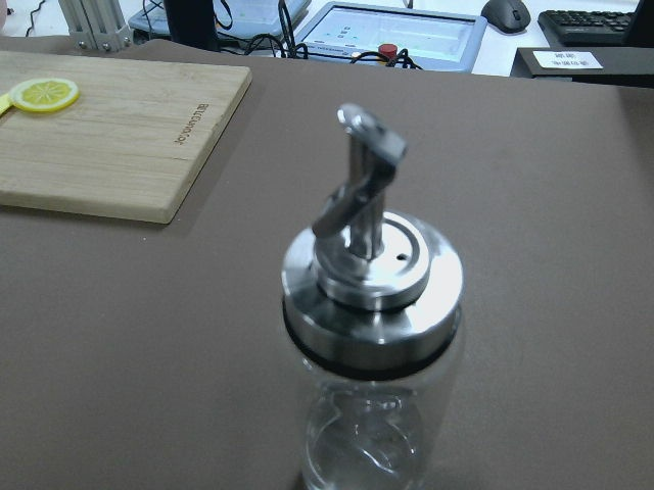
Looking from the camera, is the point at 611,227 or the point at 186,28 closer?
the point at 611,227

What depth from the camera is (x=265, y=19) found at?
0.834 metres

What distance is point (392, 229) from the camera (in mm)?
133

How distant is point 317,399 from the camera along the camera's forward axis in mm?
141

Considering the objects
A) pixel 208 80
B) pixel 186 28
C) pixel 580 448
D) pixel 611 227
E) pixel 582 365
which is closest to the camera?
pixel 580 448

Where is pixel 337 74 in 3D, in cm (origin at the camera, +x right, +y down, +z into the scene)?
(1.1, -19.7, 54.8)

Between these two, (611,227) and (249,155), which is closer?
(611,227)

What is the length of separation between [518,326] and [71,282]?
12.32 inches

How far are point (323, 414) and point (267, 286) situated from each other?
196 millimetres

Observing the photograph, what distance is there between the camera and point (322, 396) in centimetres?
13.7

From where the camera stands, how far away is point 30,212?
394mm

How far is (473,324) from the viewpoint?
0.311 m

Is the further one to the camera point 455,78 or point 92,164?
point 455,78

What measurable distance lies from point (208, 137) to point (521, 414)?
1.116 feet

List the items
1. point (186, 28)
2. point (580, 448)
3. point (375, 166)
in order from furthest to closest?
point (186, 28), point (580, 448), point (375, 166)

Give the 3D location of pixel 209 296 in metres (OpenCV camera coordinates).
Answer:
(-0.083, 0.037, 0.330)

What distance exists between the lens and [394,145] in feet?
0.334

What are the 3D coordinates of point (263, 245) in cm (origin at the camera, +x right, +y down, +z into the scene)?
(-5.0, 0.2, 36.4)

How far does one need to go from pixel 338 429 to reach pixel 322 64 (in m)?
0.498

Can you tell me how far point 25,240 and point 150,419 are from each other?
0.199 m

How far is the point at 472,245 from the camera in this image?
0.360 meters

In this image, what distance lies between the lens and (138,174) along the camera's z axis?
401 millimetres

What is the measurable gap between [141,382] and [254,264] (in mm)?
110
